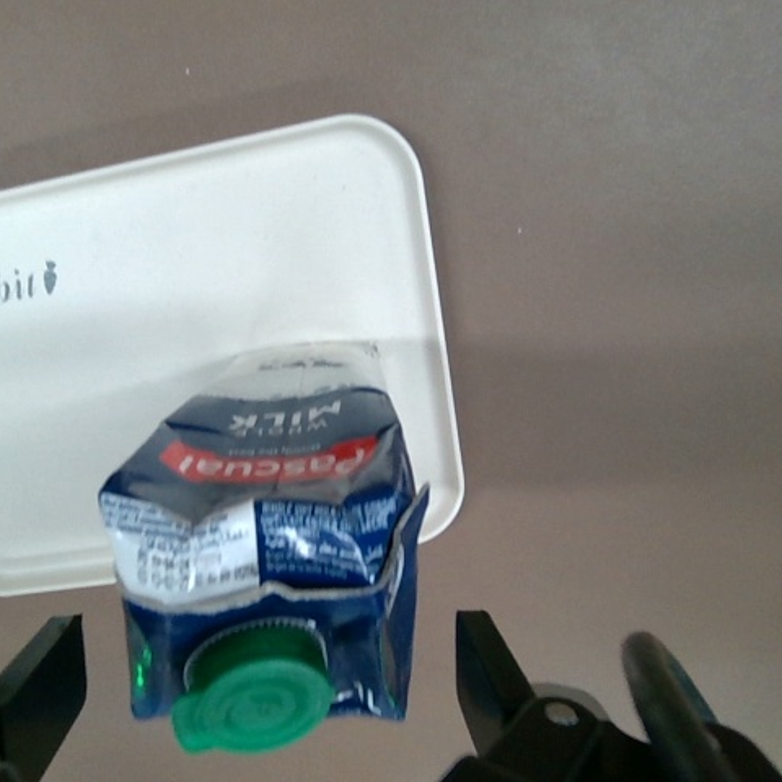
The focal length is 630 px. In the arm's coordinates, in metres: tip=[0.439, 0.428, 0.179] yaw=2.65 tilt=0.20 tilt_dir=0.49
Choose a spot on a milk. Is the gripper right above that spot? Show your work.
Milk: pixel (261, 530)
Where the gripper would land: (270, 623)
Error right in the picture: about 0.003 m
Error up in the picture: about 0.039 m
Picture right, in the arm's axes = (cos(yaw), sin(yaw)) = (cos(2.65), sin(2.65)) = (-0.882, 0.472)
Picture up, in the arm's axes = (-sin(yaw), cos(yaw)) = (-0.472, -0.882)
Move = error right * picture right + error up * picture up = 0.003 * (-0.882, 0.472) + 0.039 * (-0.472, -0.882) = (-0.021, -0.033) m
Goal = tip + move = (0.439, 0.428) + (-0.021, -0.033) = (0.418, 0.395) m
Length of the move = sqrt((-0.021)^2 + (-0.033)^2) = 0.039 m
Lined up (within 0.02 m)? 0.039 >= 0.02, so no
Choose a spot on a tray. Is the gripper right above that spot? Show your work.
Tray: pixel (31, 408)
Where the gripper would land: (270, 623)
Error right in the picture: about -0.161 m
Error up in the picture: about 0.000 m
Picture right, in the arm's axes = (cos(yaw), sin(yaw)) = (cos(2.65), sin(2.65)) = (-0.882, 0.472)
Picture up, in the arm's axes = (-sin(yaw), cos(yaw)) = (-0.472, -0.882)
Move = error right * picture right + error up * picture up = -0.161 * (-0.882, 0.472) + 0.000 * (-0.472, -0.882) = (0.142, -0.076) m
Goal = tip + move = (0.439, 0.428) + (0.142, -0.076) = (0.581, 0.352) m
Length of the move = sqrt(0.142^2 + (-0.076)^2) = 0.161 m
Lined up (within 0.02 m)? 0.161 >= 0.02, so no
